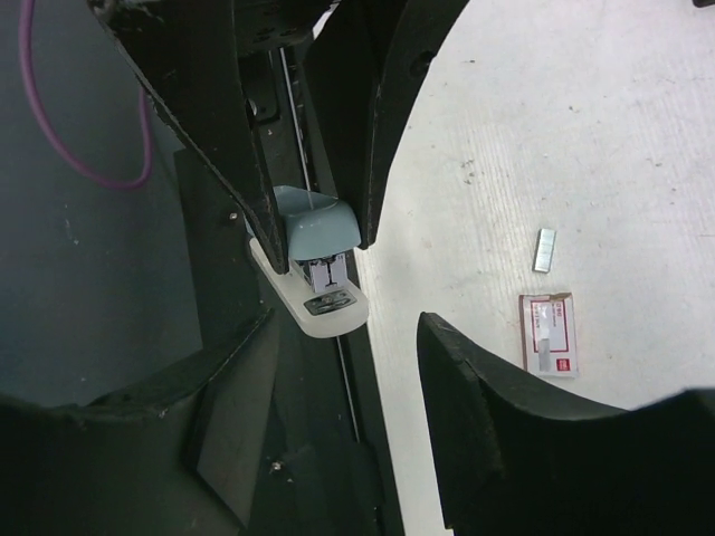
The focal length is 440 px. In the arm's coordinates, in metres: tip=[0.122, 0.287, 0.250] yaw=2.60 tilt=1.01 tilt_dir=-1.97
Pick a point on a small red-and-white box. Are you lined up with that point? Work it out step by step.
Small red-and-white box: pixel (547, 315)
Going straight down, the gripper lands at: (360, 321)
Offset right in the image ≈ 0.111 m
Offset up in the image ≈ 0.005 m
Image right, in the arm's axes = (cos(yaw), sin(yaw)) = (cos(2.60), sin(2.60)) = (-0.857, 0.516)
Image up, in the arm's axes = (-sin(yaw), cos(yaw)) = (-0.516, -0.857)
Move = offset right × image right + offset up × image up = 0.111 × (-0.857, 0.516) + 0.005 × (-0.516, -0.857) = (-0.098, 0.053) m
Target = tip + move = (0.122, 0.287) + (-0.098, 0.053) = (0.024, 0.340) m
Distance to move = √((-0.098)² + 0.053²) = 0.111 m
Lined up (within 0.02 m)? 0.111 ≥ 0.02, so no
